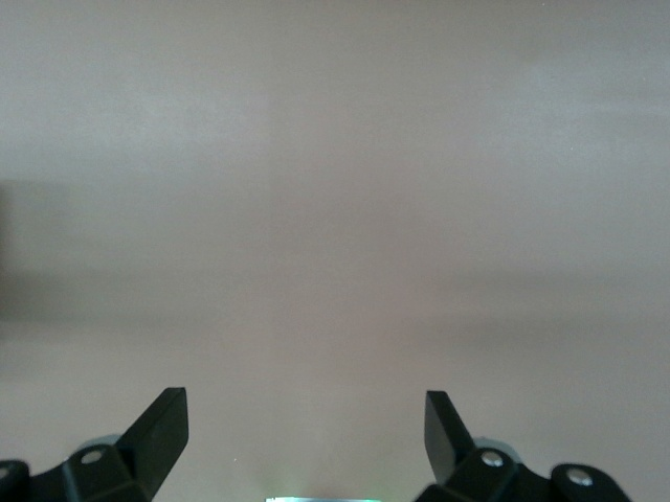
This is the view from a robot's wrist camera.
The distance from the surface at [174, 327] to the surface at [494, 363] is 19.3 inches.
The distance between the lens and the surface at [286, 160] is 22.5 inches.
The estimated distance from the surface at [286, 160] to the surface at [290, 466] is 19.1 inches.
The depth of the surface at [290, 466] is 25.6 inches.
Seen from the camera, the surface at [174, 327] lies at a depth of 24.2 inches.
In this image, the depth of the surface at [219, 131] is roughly 22.3 inches.
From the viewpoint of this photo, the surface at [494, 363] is 24.2 inches away.
